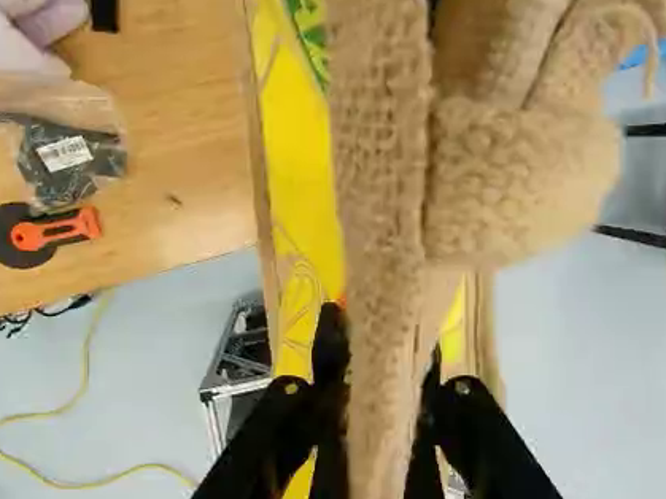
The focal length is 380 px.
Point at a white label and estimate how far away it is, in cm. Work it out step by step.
Position in the image: (67, 153)
Edges: (43, 161), (86, 146)
Apparent size = √((86 − 43)² + (161 − 146)²) = 46 px
True size ≈ 5.4 cm
Depth = focal length × true size / apparent size = 380 × 5.4 / 46 = 44.6 cm
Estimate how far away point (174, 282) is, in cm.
119.3
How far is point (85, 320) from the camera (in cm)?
114.9
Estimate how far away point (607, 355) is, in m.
1.641
